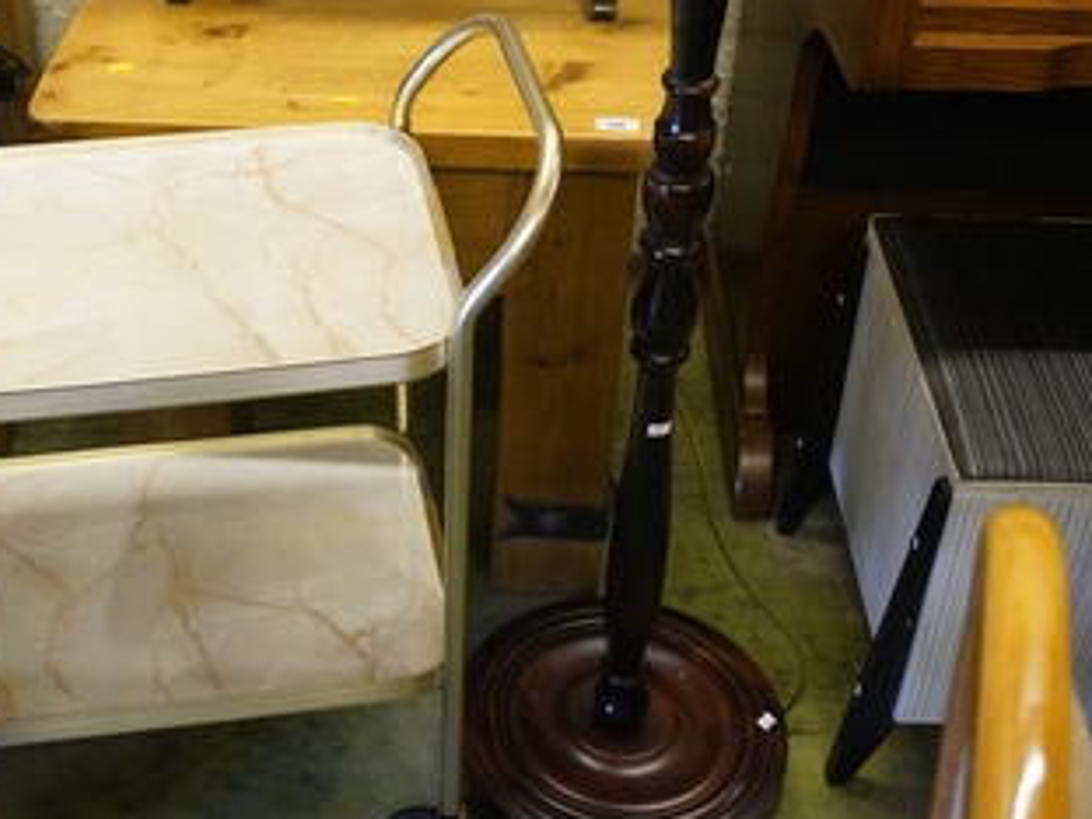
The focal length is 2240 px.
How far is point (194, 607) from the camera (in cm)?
216.7
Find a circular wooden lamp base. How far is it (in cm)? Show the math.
Position in the image: (610, 771)
Endpoints: (470, 708), (782, 778)
Size in pixels = √((782 - 470)² + (778 - 708)²) = 320 px
True size ≈ 34.2 cm
Distance = focal length × true size / size in pixels = 2240 × 34.2 / 320 = 239.4 cm
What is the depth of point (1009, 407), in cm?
223.2
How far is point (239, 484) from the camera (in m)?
2.317
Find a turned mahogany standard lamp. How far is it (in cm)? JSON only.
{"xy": [635, 666], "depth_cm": 235.1}
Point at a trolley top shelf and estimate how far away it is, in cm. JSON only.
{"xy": [120, 278], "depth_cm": 196.7}
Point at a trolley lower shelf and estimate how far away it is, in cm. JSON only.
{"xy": [162, 589], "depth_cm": 218.8}
